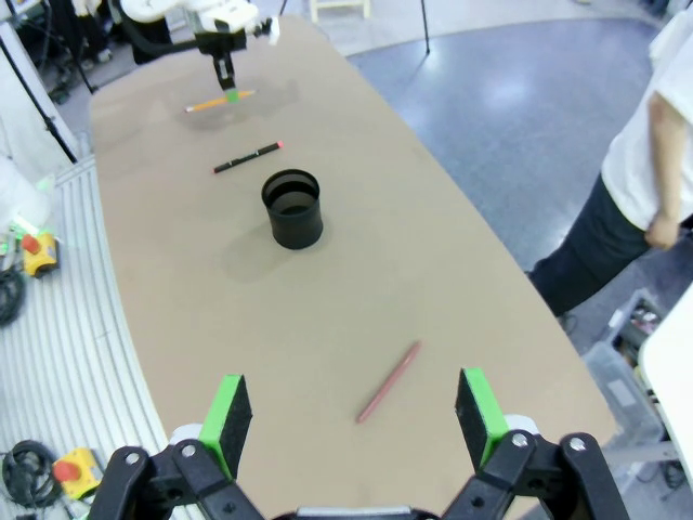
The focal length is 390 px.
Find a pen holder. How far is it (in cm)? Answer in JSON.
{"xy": [292, 190], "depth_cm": 58.4}
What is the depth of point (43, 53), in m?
2.084
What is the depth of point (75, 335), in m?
0.675
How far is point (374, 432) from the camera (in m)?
0.496
